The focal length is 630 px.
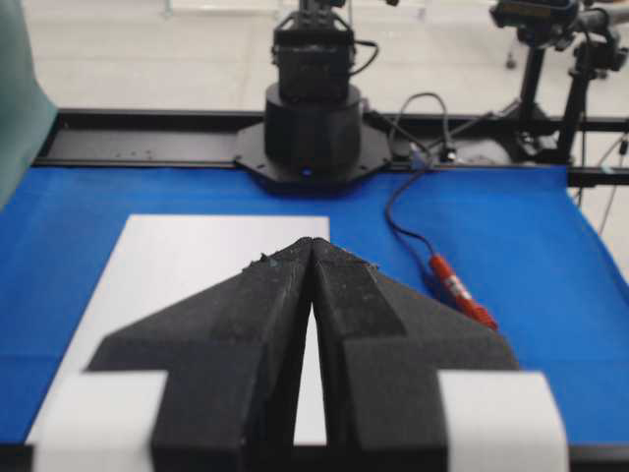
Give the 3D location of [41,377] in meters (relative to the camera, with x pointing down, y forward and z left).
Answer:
(0.104, 0.446, 0.187)

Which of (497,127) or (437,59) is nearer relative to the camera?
(497,127)

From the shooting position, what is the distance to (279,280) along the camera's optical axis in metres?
0.108

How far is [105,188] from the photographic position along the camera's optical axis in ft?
2.202

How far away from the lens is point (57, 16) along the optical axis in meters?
3.236

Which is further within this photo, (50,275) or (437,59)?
(437,59)

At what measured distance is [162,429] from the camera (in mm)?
63

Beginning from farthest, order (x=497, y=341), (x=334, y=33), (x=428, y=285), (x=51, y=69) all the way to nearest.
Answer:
(x=51, y=69) → (x=334, y=33) → (x=428, y=285) → (x=497, y=341)

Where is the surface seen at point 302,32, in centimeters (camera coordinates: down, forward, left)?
(-19.1, 60.1, 0.1)

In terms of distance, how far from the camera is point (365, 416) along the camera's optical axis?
0.216ft

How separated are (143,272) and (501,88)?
2198 mm

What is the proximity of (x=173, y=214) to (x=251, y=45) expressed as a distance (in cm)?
240.6

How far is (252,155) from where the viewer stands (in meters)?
0.710

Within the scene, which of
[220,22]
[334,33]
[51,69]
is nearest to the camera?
[334,33]

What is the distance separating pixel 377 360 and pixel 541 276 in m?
0.530

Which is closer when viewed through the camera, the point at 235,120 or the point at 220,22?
the point at 235,120

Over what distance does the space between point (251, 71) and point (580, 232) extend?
214.9 centimetres

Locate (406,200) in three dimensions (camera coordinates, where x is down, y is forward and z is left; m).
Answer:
(-0.034, 0.667, -0.110)

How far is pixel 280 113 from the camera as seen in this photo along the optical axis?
656mm

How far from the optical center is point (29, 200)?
649mm

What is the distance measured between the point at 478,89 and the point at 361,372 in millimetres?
2513

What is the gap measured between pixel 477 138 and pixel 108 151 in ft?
1.495

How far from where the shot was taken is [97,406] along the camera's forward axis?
66 millimetres
